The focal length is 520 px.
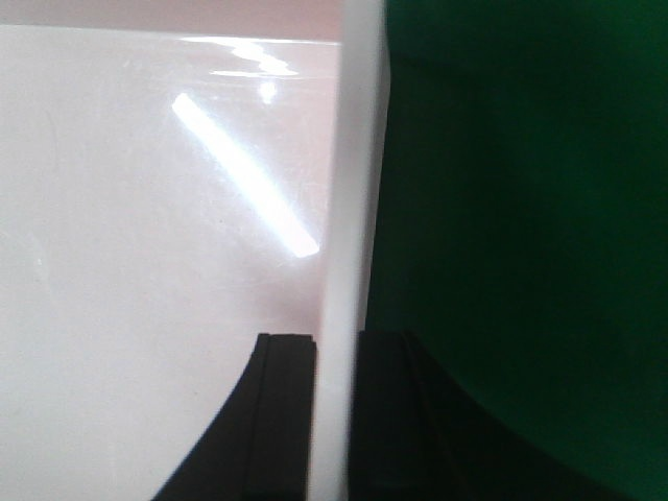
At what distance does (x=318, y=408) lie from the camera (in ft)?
0.28

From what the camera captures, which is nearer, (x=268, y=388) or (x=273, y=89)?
(x=268, y=388)

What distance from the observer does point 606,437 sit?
0.585 feet

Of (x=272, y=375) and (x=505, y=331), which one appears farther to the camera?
(x=505, y=331)

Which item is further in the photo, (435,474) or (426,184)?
(426,184)

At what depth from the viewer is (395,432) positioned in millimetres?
80

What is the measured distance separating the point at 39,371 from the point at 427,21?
201mm

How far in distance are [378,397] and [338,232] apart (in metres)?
0.04

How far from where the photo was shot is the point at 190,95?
0.632 ft

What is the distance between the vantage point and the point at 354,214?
12.3 cm

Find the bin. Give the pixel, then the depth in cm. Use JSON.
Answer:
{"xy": [158, 262], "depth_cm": 20.1}

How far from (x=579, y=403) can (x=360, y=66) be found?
0.14 metres

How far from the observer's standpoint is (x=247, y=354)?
0.654 feet

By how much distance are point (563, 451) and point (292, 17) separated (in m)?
0.18

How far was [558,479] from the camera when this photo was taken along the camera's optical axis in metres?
0.07

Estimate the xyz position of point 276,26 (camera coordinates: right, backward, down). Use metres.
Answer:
(-0.020, -0.180, -0.072)

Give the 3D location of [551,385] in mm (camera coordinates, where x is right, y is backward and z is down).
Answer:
(76, -182, 53)

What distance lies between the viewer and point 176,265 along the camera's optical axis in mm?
200
